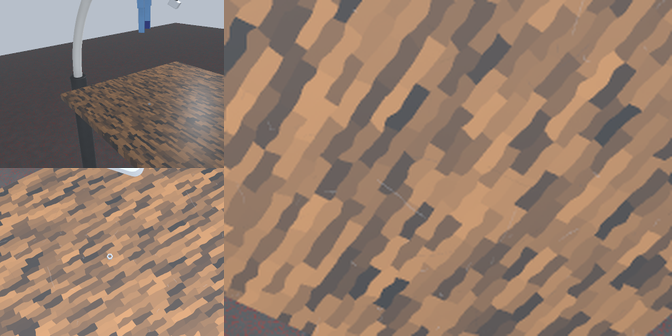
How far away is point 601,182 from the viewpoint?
17.50 inches

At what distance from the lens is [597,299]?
0.500 metres

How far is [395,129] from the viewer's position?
434 mm

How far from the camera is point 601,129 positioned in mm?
423

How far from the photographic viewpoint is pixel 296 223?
47.9 centimetres

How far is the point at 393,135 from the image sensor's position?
1.431 feet
